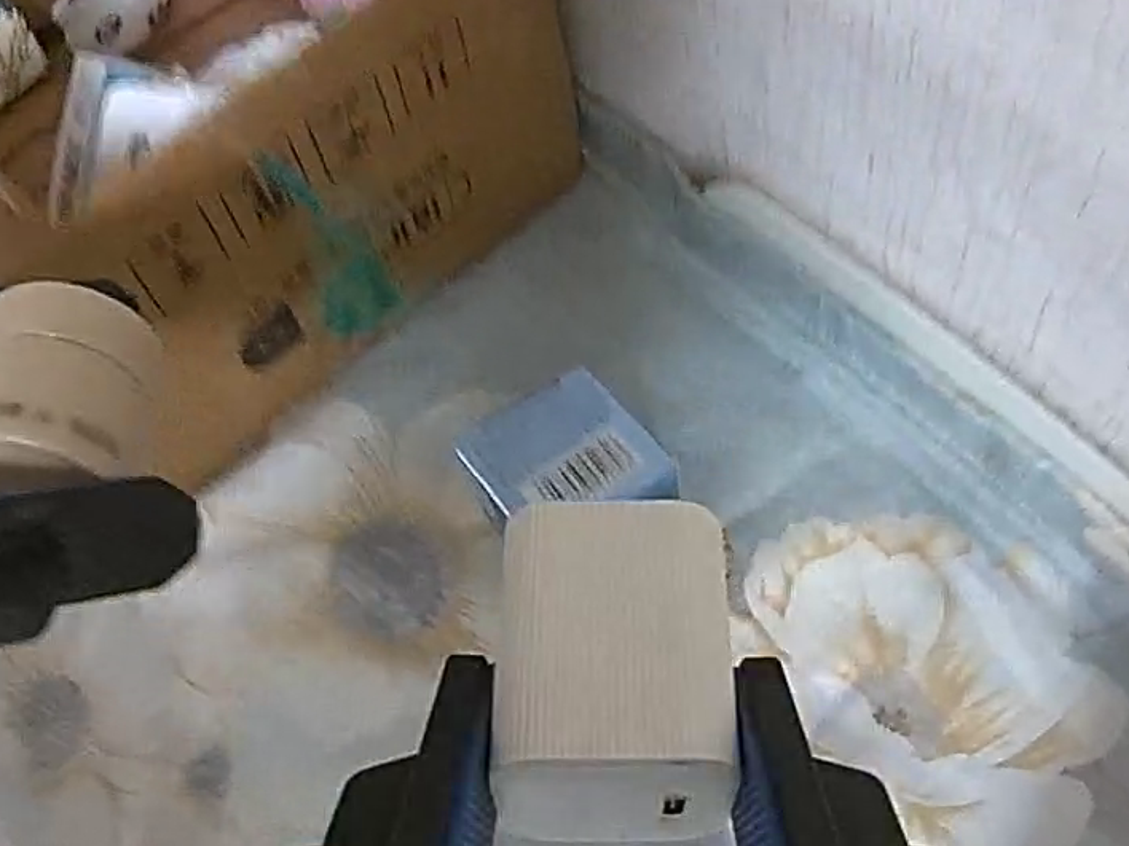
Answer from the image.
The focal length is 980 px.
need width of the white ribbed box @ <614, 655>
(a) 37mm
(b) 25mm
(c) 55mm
b
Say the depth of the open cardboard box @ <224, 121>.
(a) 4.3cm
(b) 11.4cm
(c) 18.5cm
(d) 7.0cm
c
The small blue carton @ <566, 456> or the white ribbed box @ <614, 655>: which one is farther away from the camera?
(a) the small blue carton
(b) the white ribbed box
a
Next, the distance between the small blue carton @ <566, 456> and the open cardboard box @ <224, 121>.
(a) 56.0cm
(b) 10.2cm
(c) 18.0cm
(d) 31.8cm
b
